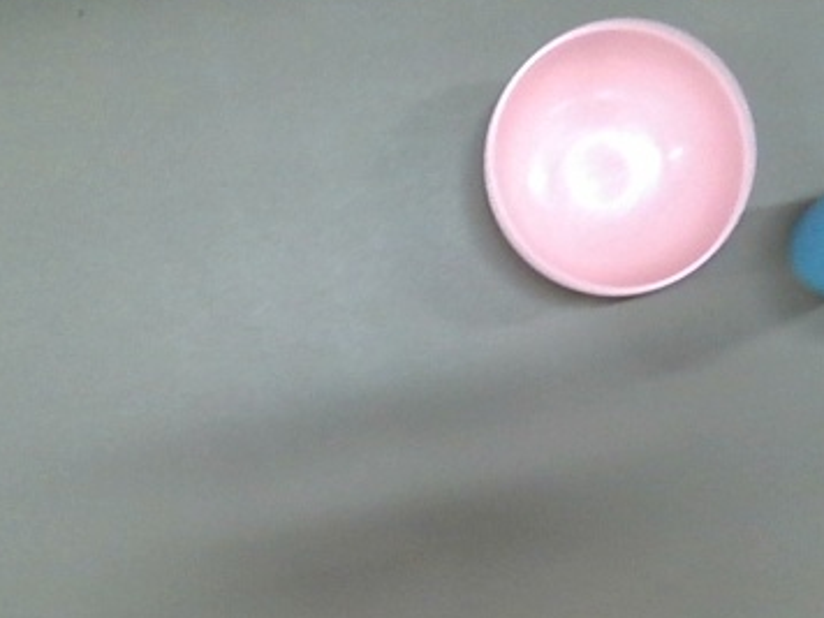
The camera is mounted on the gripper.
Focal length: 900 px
Query: So the gripper opens to 5 cm. Is the smooth pink bowl at (621,149) narrow enough for it?
Result: Nope
Query: left or right: which way should the smooth pink bowl at (621,149) move to be centred horizontally in the shot?
Result: Left
